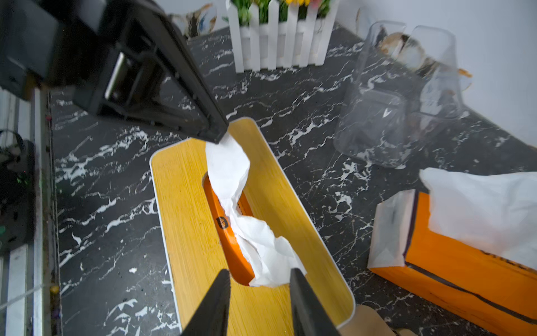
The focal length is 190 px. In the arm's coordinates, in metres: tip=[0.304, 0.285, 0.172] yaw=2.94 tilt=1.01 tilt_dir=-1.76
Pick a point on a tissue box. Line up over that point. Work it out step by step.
Tissue box: pixel (476, 284)
Going straight down, the gripper lands at: (263, 286)
Error right in the image ≈ 0.182 m
Error up in the image ≈ 0.002 m
Image right, in the arm's axes = (cos(yaw), sin(yaw)) = (cos(2.94), sin(2.94)) = (-0.980, 0.200)
Image up, in the arm's axes = (-sin(yaw), cos(yaw)) = (-0.200, -0.980)
Move = error right × image right + error up × image up = 0.182 × (-0.980, 0.200) + 0.002 × (-0.200, -0.980) = (-0.179, 0.034) m
Target = tip + move = (0.304, 0.285) + (-0.179, 0.034) = (0.125, 0.319) m
Length of the move = √((-0.179)² + 0.034²) = 0.182 m
Already lined up (within 0.02 m)? 0.182 ≥ 0.02, so no
